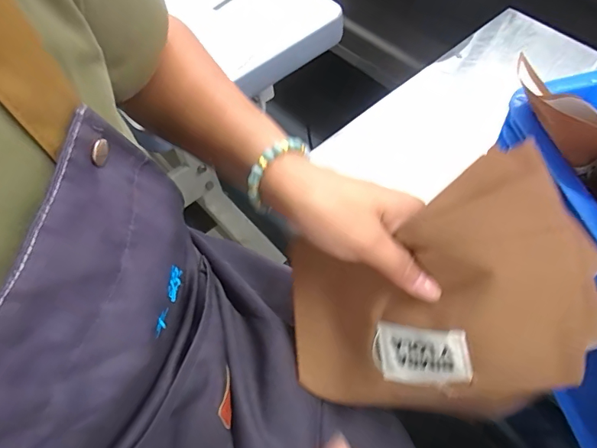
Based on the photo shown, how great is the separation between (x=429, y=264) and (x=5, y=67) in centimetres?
23.3

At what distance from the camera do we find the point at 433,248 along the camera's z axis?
26.5cm

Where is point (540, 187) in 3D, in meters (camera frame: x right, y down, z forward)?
(0.131, -0.020, 0.238)

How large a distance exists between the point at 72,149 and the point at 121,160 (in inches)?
1.18

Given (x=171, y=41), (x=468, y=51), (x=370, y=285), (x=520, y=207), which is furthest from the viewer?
(x=468, y=51)

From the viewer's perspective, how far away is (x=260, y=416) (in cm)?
33.3

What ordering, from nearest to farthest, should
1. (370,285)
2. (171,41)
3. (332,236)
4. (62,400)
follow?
(62,400)
(332,236)
(370,285)
(171,41)

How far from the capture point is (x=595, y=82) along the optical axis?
42.0 centimetres

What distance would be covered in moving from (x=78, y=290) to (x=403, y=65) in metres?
1.243

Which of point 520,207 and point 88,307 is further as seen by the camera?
point 520,207

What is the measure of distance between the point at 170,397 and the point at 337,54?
1.218 m

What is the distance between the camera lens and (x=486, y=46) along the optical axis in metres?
0.753

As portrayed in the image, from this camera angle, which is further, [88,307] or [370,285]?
[370,285]

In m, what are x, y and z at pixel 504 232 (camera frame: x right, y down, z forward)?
(0.113, 0.005, 0.242)

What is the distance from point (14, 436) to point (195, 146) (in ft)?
0.744

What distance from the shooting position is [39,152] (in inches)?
7.00

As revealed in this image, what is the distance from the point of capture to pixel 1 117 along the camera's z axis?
0.167 meters

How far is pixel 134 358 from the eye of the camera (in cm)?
20.8

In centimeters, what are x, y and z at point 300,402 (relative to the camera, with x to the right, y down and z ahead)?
(0.2, 13.8, 34.2)

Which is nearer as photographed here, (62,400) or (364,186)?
(62,400)

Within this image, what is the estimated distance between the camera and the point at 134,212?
0.209 meters

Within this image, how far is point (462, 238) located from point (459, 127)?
2.016 ft

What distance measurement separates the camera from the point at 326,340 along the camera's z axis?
1.084 feet
